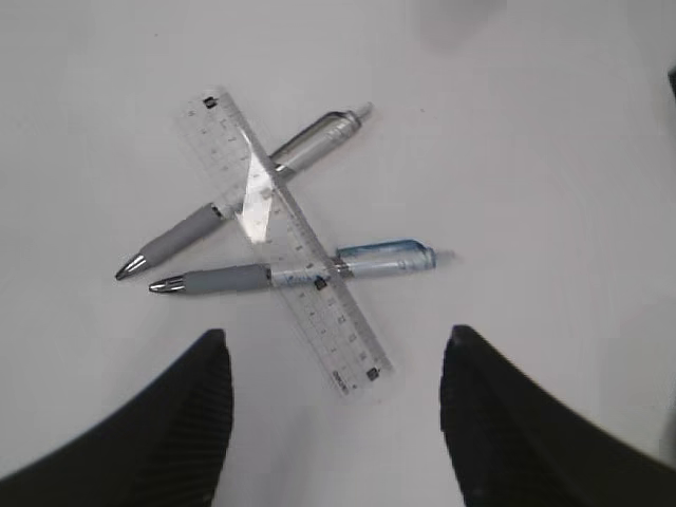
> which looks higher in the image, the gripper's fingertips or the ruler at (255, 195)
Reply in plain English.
In the image, the ruler at (255, 195) appears higher than the gripper's fingertips.
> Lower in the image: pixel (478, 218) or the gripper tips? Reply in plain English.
In the image, the gripper tips appear lower than pixel (478, 218).
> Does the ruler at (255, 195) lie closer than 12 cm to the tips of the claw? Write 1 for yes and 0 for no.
0
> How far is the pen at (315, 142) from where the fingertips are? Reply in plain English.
The distance from the fingertips to the pen at (315, 142) is 15.4 cm.
